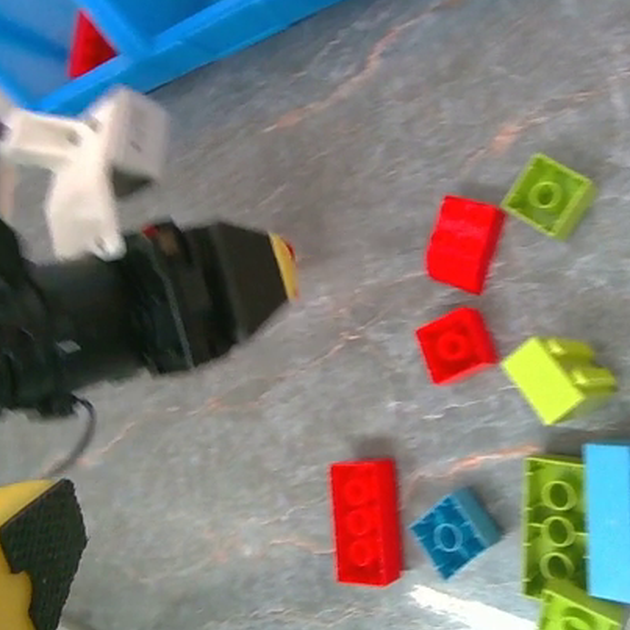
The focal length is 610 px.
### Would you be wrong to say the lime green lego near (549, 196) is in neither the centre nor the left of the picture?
no

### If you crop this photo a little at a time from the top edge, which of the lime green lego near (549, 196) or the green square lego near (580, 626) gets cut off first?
the lime green lego

